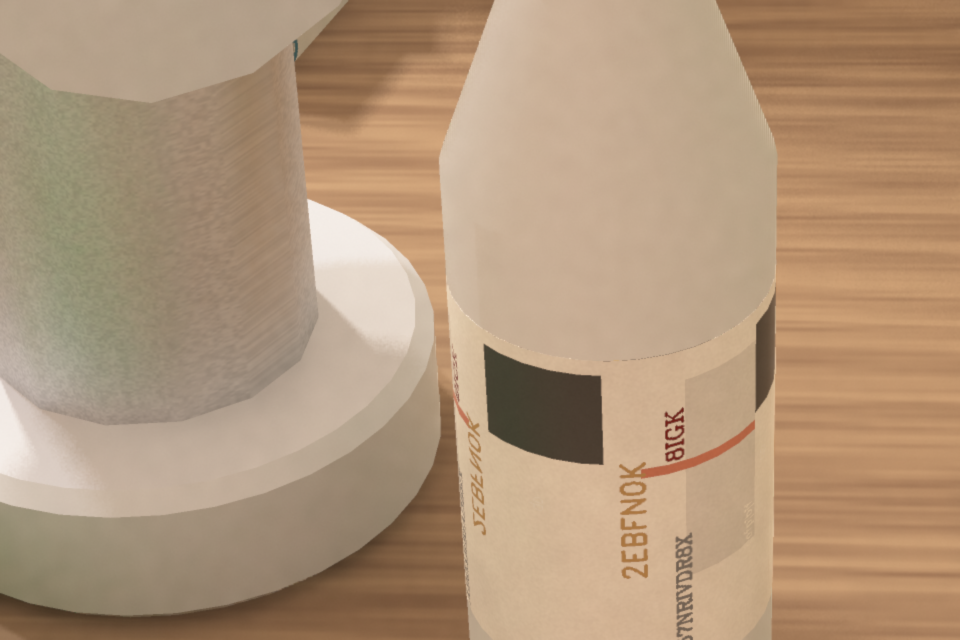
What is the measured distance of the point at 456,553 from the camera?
66.7cm

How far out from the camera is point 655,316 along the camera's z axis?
52.5 cm

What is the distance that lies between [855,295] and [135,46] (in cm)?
22.8

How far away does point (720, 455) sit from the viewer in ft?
1.80

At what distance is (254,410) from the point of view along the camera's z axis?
0.66 m

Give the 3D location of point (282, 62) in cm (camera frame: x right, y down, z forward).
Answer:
(-4.1, -5.4, 63.4)

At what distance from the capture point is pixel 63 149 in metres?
0.61

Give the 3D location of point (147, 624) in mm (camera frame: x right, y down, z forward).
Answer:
(-71, 65, 653)

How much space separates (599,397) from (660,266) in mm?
29

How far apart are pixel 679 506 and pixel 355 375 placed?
131mm

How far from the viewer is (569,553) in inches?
21.91

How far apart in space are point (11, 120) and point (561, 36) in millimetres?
152

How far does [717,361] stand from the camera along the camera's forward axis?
0.54 m

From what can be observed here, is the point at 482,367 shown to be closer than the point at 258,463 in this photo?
Yes

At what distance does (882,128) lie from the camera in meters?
0.80

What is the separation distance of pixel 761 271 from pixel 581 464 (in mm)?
47

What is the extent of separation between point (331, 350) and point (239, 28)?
0.344 ft

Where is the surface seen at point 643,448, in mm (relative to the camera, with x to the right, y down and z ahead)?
(29, 23, 541)

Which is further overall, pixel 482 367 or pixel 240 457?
pixel 240 457

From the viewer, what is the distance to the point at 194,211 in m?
0.63
